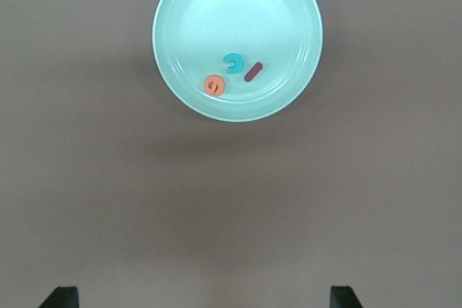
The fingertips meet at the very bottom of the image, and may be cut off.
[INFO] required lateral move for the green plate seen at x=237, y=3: right
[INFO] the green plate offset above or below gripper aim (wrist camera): up by 18.5 cm
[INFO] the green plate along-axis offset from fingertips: 35.2 cm
